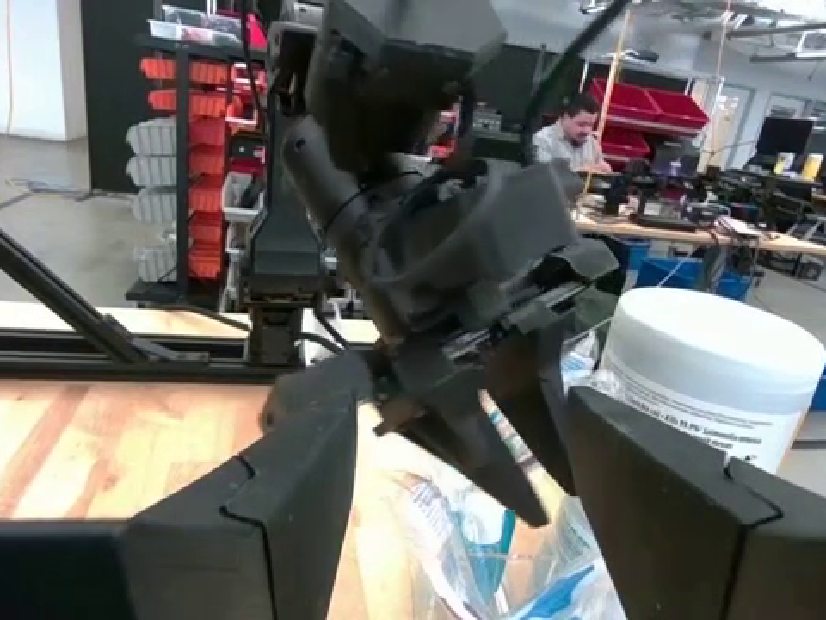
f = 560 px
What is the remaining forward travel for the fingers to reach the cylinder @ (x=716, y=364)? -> 143 millimeters.
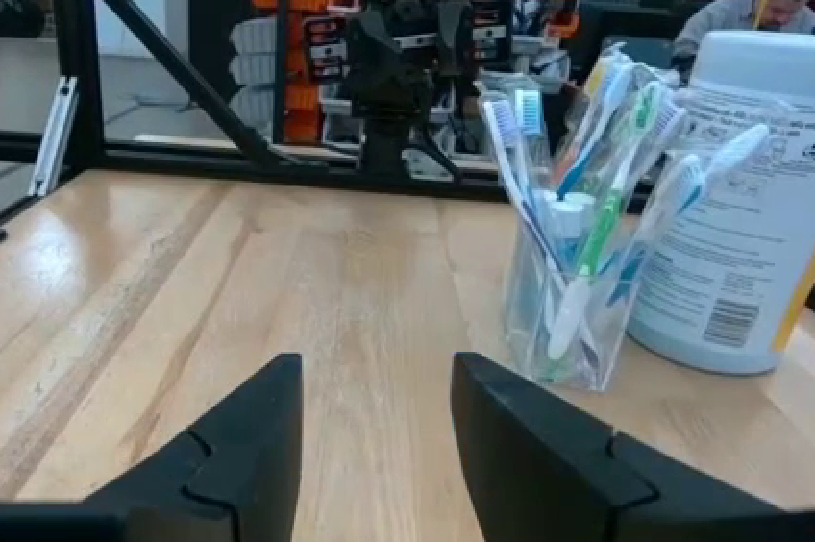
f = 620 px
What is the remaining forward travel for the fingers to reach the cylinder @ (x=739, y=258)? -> 267 millimeters.
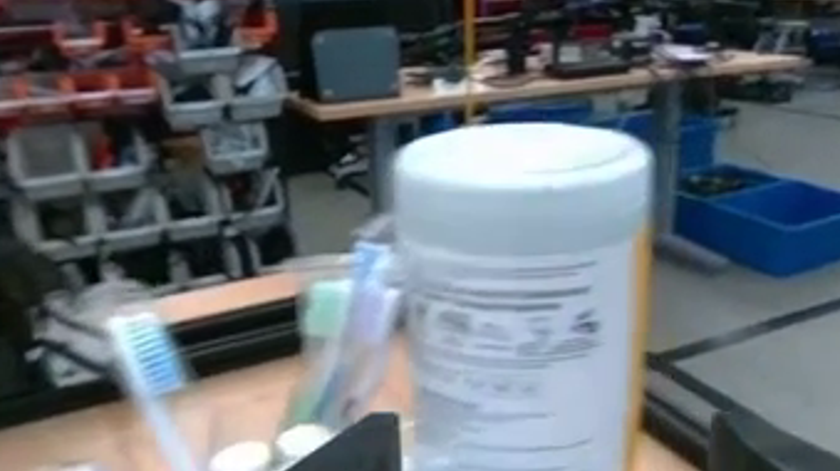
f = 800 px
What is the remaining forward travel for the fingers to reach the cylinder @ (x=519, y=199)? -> 185 millimeters.
